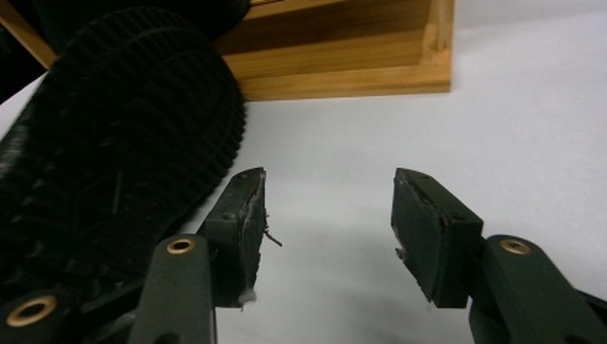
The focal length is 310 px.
How much larger is the depth of pixel (554, 56) than that of pixel (69, 85) (inches)? Use a full sentence.

From the viewpoint, pixel (554, 56) is farther than pixel (69, 85) by approximately 2.3 in.

What is the distance between the camera and pixel (189, 215) (inches)? Use a full sentence.

Seen from the camera, pixel (189, 215) lies at a depth of 7.5 in.

Please tell me the depth of pixel (185, 113) as seen from the camera. Report lengths in inches. Use a full sentence.

The camera depth at pixel (185, 113) is 7.2 in.

what is distance of pixel (423, 55) to the camera
Report lengths in inches. Use a full sentence.

From the viewpoint of this photo, pixel (423, 55) is 8.5 in away.

How far do you reckon pixel (189, 215) is from pixel (185, 113) (inches)? Use a full sentence.

The estimated distance from pixel (185, 113) to pixel (189, 215) is 2.4 in.

